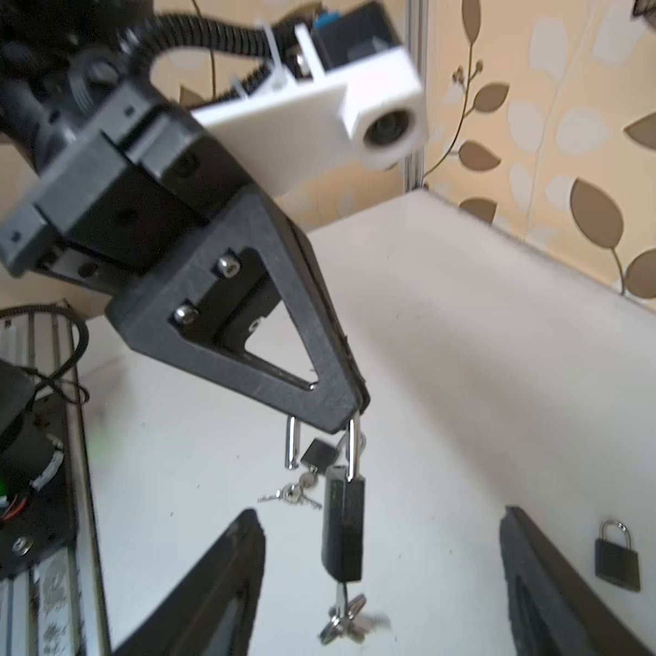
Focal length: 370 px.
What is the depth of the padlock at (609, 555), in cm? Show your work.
Physical span ≈ 3.5 cm
Edges: (595, 555), (637, 555)
Span in the image = 637 − 595 = 42 px
Depth = focal length × physical span / span in the image = 370 × 3.5 / 42 = 30.8 cm
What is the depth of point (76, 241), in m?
0.10
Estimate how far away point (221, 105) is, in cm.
13.2
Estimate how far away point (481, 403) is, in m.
0.44
